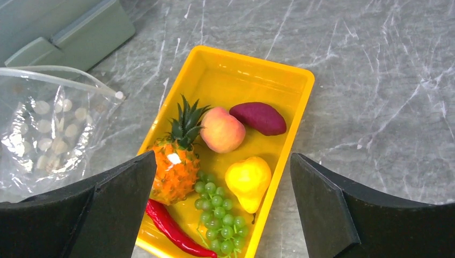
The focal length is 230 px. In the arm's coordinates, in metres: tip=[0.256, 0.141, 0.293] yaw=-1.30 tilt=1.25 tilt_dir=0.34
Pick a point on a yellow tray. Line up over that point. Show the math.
Yellow tray: at (252, 70)
Spot straight below the gripper: (258, 193)
Offset right in the picture ≈ -0.005 m
Offset up in the picture ≈ 0.238 m
Picture right, in the arm's axes = (cos(yaw), sin(yaw)) = (cos(-1.30), sin(-1.30)) = (0.267, -0.964)
Picture up, in the arm's axes = (-sin(yaw), cos(yaw)) = (0.964, 0.267)
Move = offset right · picture right + offset up · picture up = -0.005 · (0.267, -0.964) + 0.238 · (0.964, 0.267) = (0.228, 0.068) m
Goal = tip + move = (0.256, 0.141) + (0.228, 0.068) = (0.484, 0.209) m
Length of the move = √(0.228² + 0.068²) = 0.238 m
Lined up already (within 0.02 m)? 0.238 ≥ 0.02, so no
